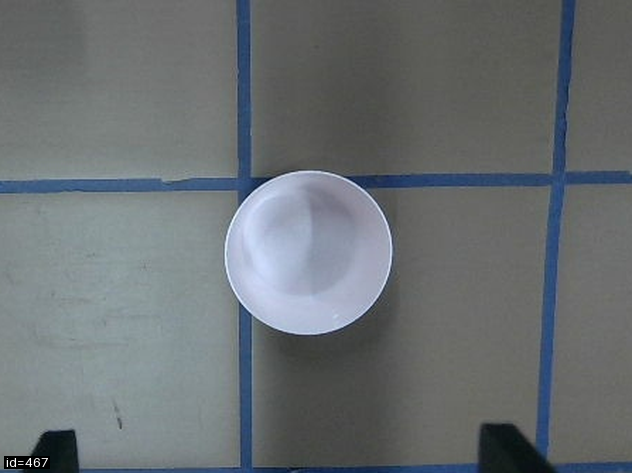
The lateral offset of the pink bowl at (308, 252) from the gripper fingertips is 0.051 metres right.
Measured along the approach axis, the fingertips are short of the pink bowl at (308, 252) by 0.348 metres.
